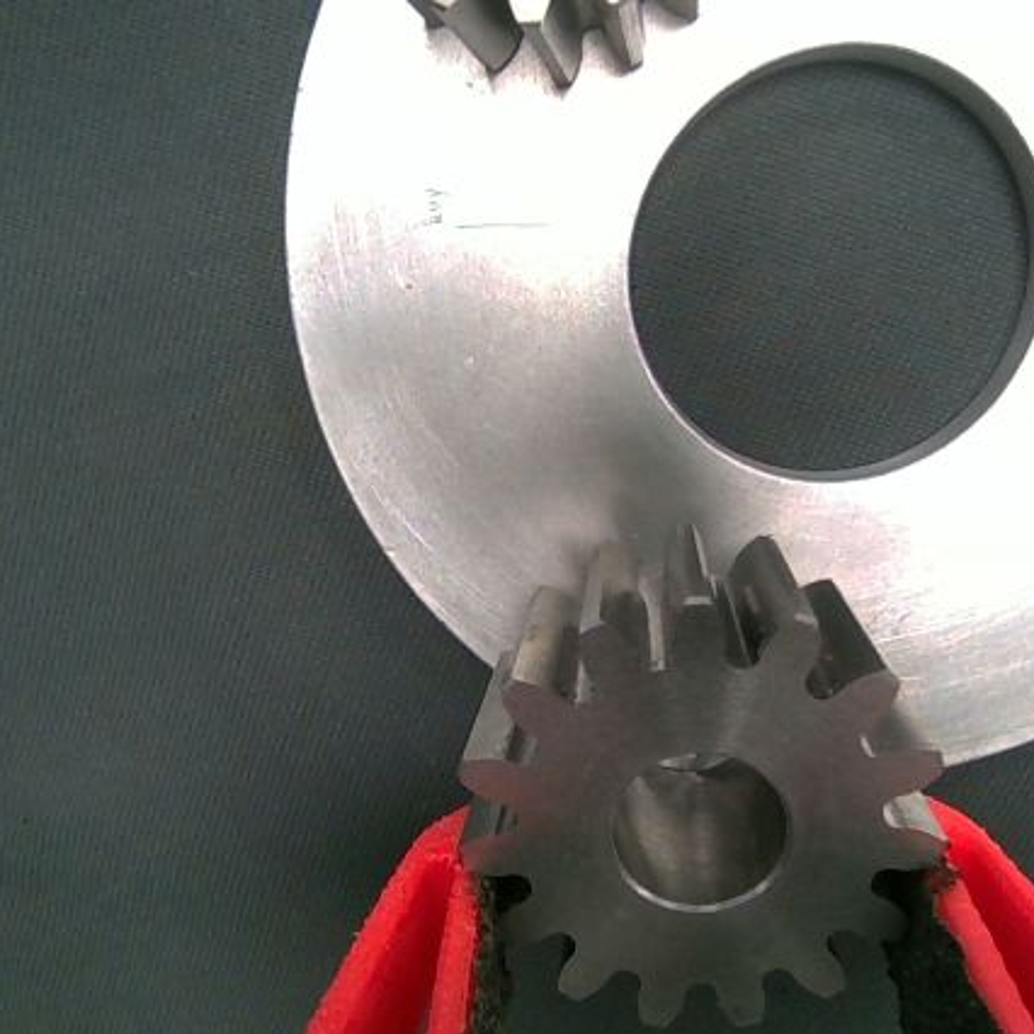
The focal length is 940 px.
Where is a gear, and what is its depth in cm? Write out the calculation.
Position in the image: (692, 802)
Edges: (559, 593), (826, 993)
Apparent size = √((826 - 559)² + (993 - 593)²) = 481 px
Physical size ≈ 4.6 cm
Distance from the camera = focal length · physical size / apparent size = 940 · 4.6 / 481 = 9.0 cm
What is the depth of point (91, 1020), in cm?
16.3
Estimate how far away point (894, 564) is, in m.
0.124
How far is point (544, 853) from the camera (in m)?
0.080
